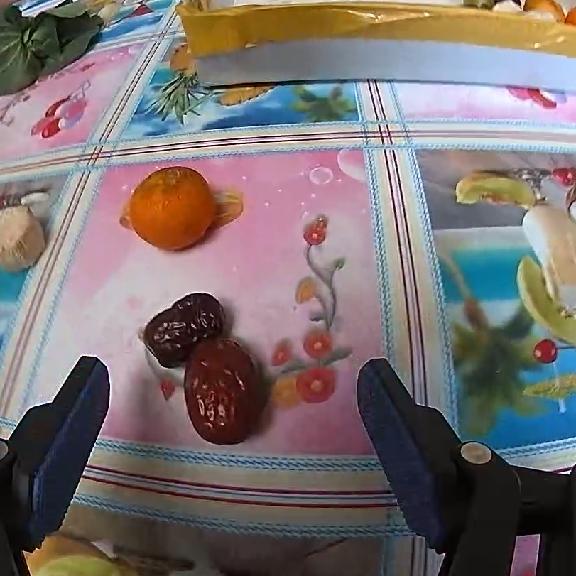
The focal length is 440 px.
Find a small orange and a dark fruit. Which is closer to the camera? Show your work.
Small orange: at (172, 208), depth ≈ 15.5 cm
Dark fruit: at (196, 317), depth ≈ 13.3 cm
Comparison: 13.3 < 15.5
Closer: dark fruit
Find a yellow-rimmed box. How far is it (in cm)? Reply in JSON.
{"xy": [259, 18], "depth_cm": 18.9}
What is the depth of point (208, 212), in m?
0.161
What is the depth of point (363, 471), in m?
0.107
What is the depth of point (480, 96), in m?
0.194
